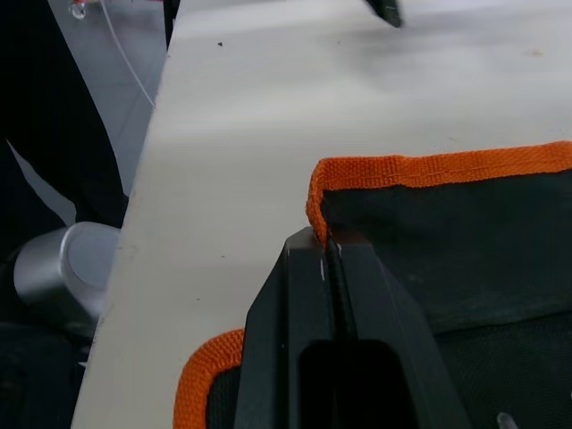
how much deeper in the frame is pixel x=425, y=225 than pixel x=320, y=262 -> Approx. 3.8 cm.
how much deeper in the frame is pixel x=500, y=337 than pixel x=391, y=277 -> Approx. 2.4 cm.
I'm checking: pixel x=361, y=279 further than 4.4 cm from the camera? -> Yep.
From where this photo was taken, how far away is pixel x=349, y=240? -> Approx. 7.7 cm.
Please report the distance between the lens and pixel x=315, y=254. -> Approx. 7.2 cm.
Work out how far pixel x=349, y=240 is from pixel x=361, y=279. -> Approx. 1.3 cm.
